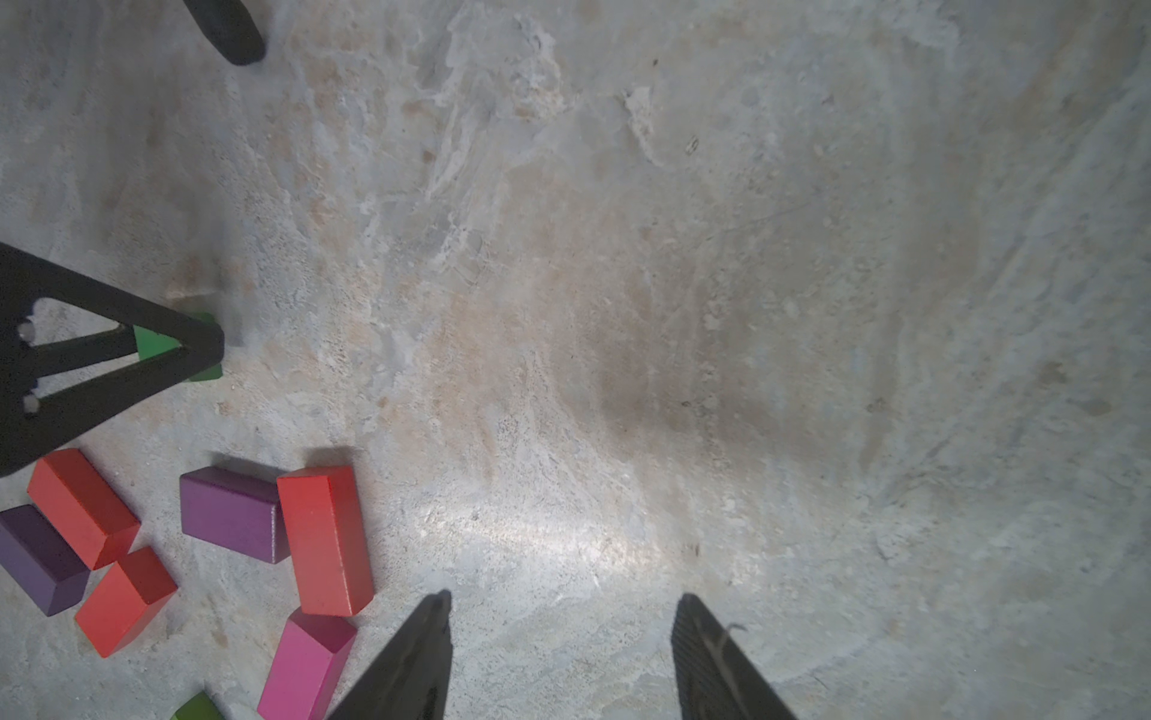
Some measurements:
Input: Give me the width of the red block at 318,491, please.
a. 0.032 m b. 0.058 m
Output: a. 0.032 m
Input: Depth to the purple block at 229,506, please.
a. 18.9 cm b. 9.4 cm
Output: a. 18.9 cm
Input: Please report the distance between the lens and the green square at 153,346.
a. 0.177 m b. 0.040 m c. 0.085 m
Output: a. 0.177 m
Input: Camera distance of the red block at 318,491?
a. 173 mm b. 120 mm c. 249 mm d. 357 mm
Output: a. 173 mm
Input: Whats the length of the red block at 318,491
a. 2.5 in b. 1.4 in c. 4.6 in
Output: a. 2.5 in
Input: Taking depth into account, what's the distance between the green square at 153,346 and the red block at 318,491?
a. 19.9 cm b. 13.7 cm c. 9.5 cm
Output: c. 9.5 cm
